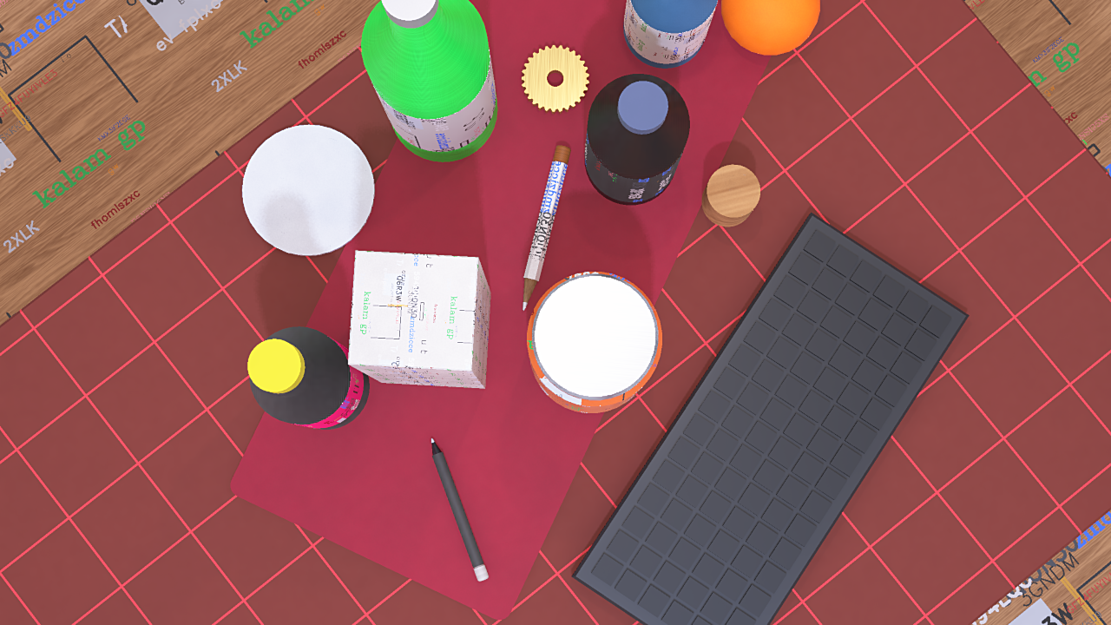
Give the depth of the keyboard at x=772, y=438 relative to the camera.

The image puts the keyboard at x=772, y=438 at a depth of 1.22 m.

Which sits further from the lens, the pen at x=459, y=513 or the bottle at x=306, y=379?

Depth comparison of the bottle at x=306, y=379 and the pen at x=459, y=513: the farther is the pen.

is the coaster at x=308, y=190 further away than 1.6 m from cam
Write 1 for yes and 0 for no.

0

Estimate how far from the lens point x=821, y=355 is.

The camera is separated from point x=821, y=355 by 1.23 m.

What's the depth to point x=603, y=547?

From the lens, point x=603, y=547 is about 1.22 m away.

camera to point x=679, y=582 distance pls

In this image, the depth of point x=679, y=582 is roughly 1.21 m.

